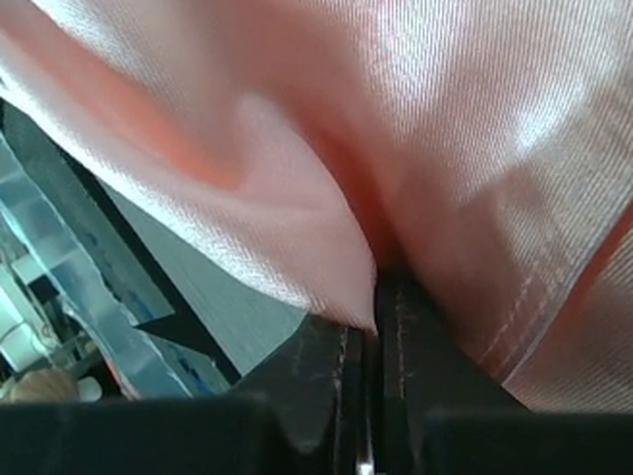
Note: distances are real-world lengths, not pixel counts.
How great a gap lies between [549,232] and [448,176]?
0.017 metres

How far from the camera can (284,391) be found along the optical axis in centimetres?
8.7

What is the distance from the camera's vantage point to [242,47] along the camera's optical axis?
0.113 metres

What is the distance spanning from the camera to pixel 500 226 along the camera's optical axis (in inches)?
3.96

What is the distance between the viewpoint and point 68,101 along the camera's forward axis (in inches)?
4.52

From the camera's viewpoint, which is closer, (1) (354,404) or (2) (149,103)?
(1) (354,404)

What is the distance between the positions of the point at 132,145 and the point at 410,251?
47 mm

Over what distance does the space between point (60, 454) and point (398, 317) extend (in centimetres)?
8.2

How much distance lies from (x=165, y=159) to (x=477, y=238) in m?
0.049

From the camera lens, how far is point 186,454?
0.034 metres

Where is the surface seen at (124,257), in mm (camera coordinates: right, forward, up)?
(-99, 409, -10)

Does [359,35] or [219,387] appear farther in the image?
[219,387]

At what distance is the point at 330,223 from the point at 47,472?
89 mm

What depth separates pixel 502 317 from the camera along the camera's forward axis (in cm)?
11.2

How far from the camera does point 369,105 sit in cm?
10.8

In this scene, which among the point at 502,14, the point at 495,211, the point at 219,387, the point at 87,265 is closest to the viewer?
the point at 502,14

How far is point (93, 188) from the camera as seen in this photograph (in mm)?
388

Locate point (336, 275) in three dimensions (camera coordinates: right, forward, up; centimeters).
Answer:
(0.3, 11.7, -0.6)

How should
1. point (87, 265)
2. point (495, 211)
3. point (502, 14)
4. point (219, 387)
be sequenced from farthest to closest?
point (87, 265), point (219, 387), point (495, 211), point (502, 14)

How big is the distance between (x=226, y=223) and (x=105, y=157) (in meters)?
0.020

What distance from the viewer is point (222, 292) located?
0.282 metres

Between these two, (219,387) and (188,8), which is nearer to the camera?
(188,8)

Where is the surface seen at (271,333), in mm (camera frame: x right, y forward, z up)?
(-15, 257, -32)
